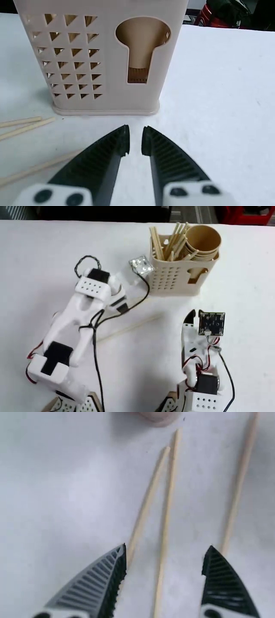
What depth does the camera see the cup seen at (x=140, y=46) at? Answer in inches. Use a full sentence.
Answer:
The cup seen at (x=140, y=46) has a depth from the camera of 7.2 inches.
For this image, determine the depth of the basket seen at (x=103, y=55). Answer in inches. Use a full sentence.
Answer:
From the viewpoint of this photo, the basket seen at (x=103, y=55) is 7.2 inches away.
Need depth of the spot at pixel (x=186, y=146) from the camera. Answer in inches. Use a full sentence.
Answer:
In camera coordinates, the spot at pixel (x=186, y=146) has a depth of 9.3 inches.
